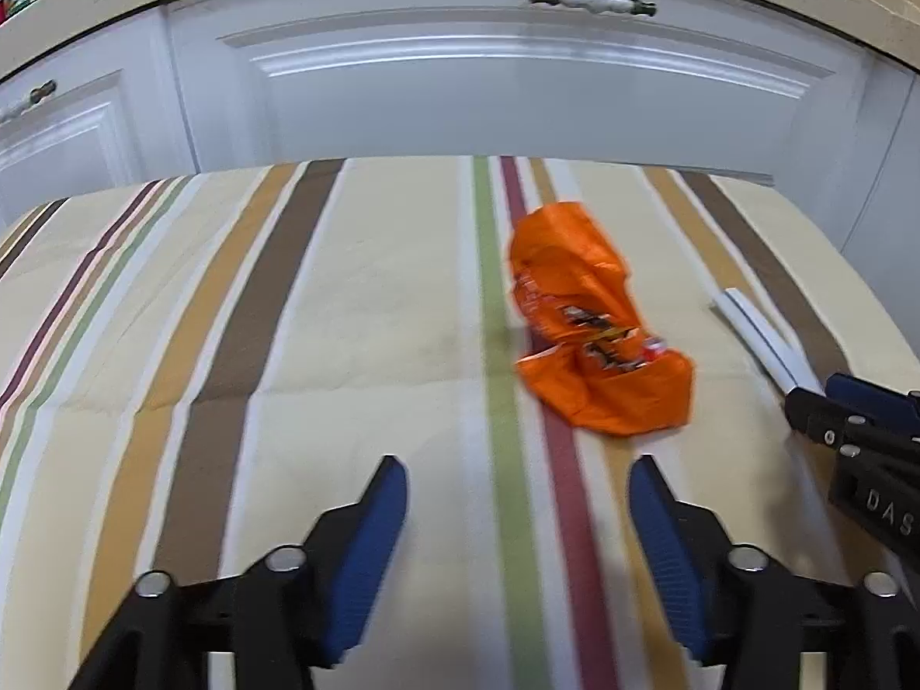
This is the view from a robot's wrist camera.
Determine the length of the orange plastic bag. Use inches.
roughly 3.4 inches
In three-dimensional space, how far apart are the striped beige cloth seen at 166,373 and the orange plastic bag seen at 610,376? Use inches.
roughly 7.6 inches
